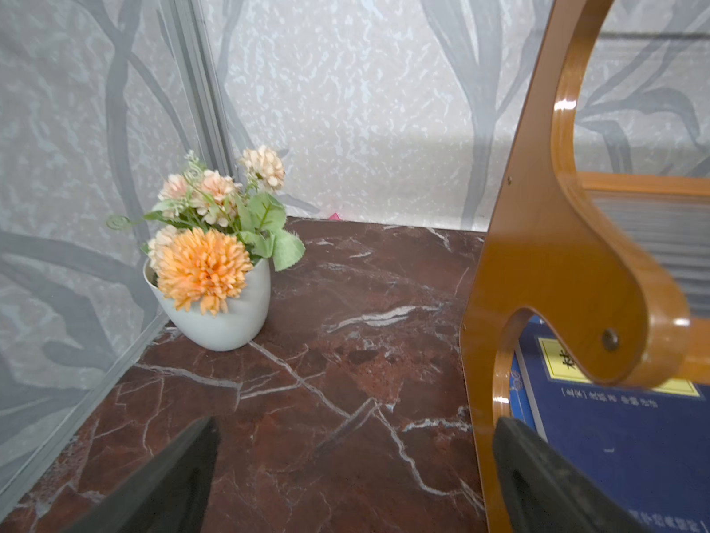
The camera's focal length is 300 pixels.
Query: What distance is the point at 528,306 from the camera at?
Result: 15.4 cm
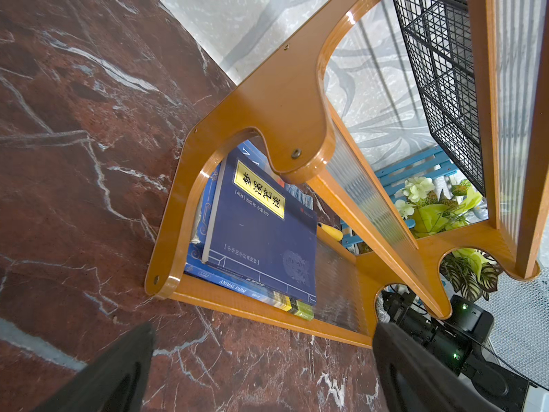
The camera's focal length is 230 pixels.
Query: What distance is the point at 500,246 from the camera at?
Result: 43.2 cm
